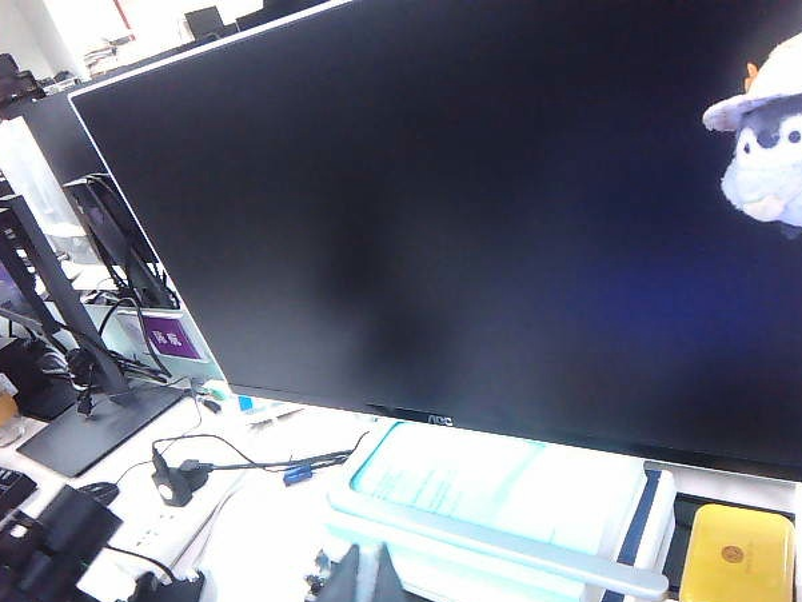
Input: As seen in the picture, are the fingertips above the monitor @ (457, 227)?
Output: No
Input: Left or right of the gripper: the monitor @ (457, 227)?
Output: Right
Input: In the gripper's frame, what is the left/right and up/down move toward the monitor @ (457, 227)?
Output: 2.3 cm right / 6.6 cm down
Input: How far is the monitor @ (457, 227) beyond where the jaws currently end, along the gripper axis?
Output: ~28.8 cm
